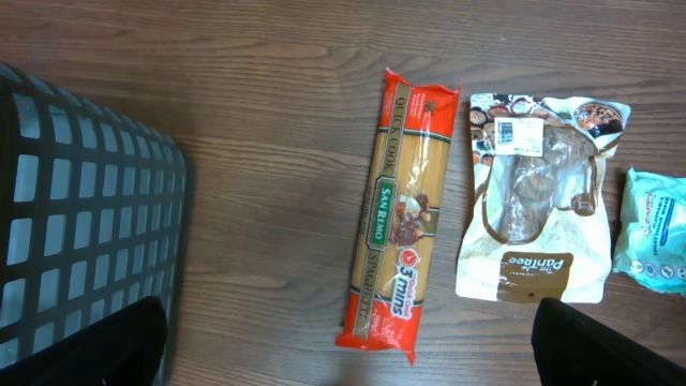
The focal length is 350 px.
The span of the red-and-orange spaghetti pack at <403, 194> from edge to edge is 8 cm.
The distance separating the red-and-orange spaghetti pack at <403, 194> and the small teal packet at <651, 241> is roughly 26 cm.
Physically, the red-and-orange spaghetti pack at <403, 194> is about 29 cm in length.
